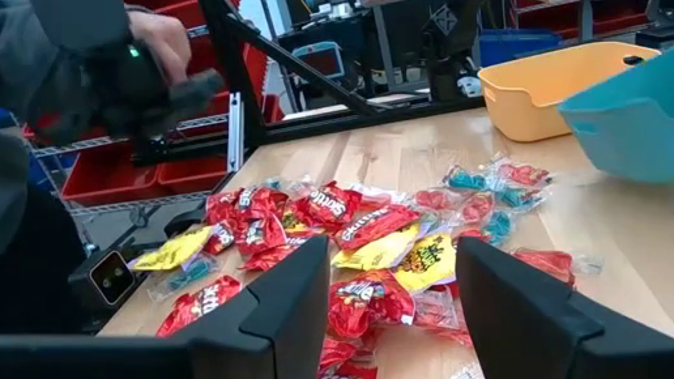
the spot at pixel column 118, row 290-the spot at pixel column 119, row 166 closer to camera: the spot at pixel column 118, row 290
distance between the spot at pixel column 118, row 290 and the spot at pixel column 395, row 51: 8.8 feet
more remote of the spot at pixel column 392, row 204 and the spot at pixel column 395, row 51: the spot at pixel column 395, row 51
